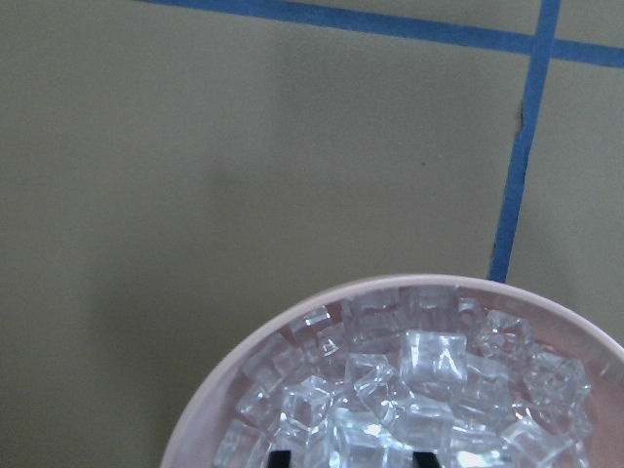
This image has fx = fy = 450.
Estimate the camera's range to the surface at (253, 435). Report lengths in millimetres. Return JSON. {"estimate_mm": 217}
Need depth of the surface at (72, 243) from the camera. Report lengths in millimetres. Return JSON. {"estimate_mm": 256}
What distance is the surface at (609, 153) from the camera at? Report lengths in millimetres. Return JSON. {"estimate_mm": 243}
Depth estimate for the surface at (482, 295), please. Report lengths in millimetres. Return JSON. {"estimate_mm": 190}
